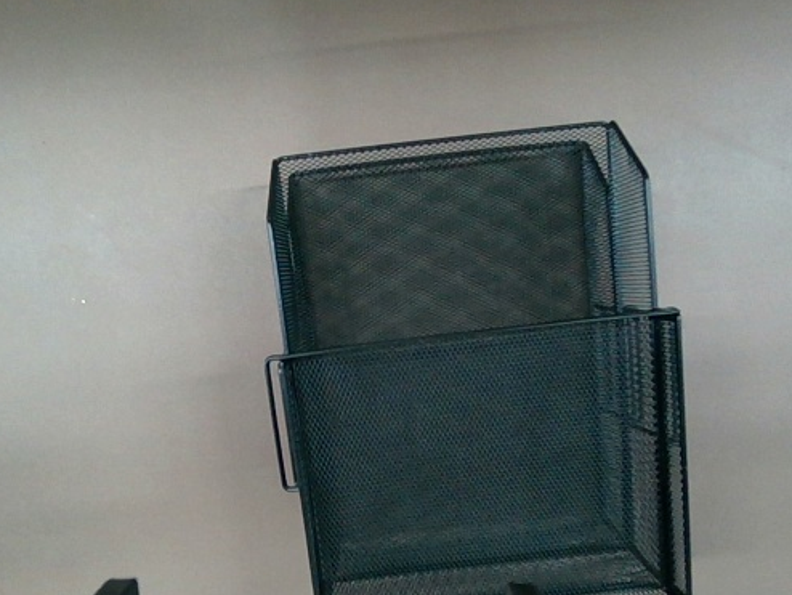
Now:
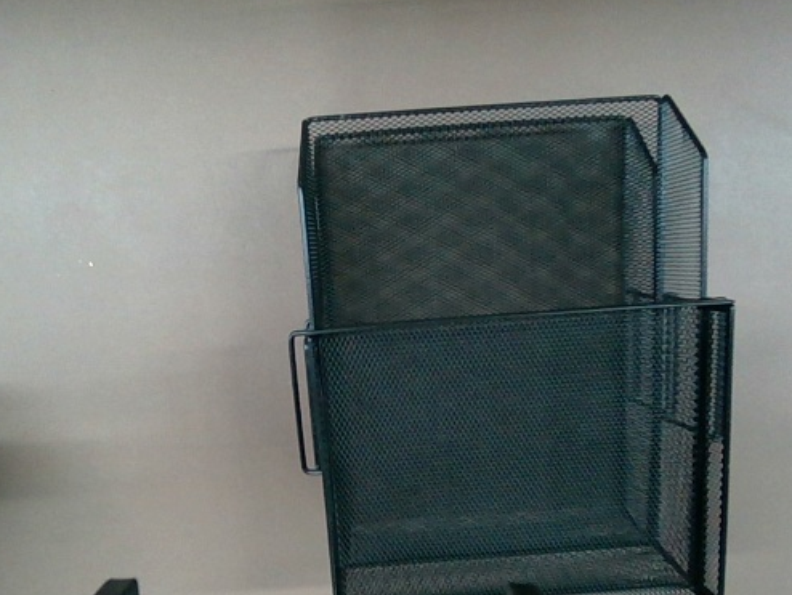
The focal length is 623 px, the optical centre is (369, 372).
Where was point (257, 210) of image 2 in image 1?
[237, 244]
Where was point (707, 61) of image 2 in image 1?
[655, 86]
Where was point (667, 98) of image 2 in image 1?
[613, 124]
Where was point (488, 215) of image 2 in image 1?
[456, 239]
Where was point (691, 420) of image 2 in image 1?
[652, 426]
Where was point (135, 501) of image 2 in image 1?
[131, 525]
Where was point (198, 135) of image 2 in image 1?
[179, 176]
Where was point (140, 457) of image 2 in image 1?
[134, 483]
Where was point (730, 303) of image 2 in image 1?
[676, 313]
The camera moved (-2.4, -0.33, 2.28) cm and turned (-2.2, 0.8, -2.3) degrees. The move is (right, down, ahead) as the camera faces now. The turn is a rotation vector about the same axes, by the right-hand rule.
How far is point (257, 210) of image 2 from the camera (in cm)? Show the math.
Match in image 1: (237, 244)
Lens distortion: small
With the camera's turn undone = (237, 244) rotated by (2.2, -0.8, 2.3) degrees = (232, 213)
Parallax in x = 232 - 257 = -25 px
Pixels from centre = 232 - 369 = -137 px
Depth = (focal length * move right - pixels from centre * move ahead) / parallax = (623 * (-2.4) - (-137) * 2.28) / (-25) = (-1495.2 - (-312.36)) / (-25) = -1182.84 / (-25) = 47.3 cm
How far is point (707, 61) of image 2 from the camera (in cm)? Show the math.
Match in image 1: (655, 86)
Lens distortion: small
With the camera's turn undone = (655, 86) rotated by (2.2, -0.8, 2.3) degrees = (661, 70)
Parallax in x = 661 - 707 = -46 px
Pixels from centre = 661 - 369 = 292 px
Depth = (focal length * move right - pixels from centre * move ahead) / parallax = (623 * (-2.4) - 292 * 2.28) / (-46) = (-1495.2 - 665.76) / (-46) = -2160.96 / (-46) = 47.0 cm
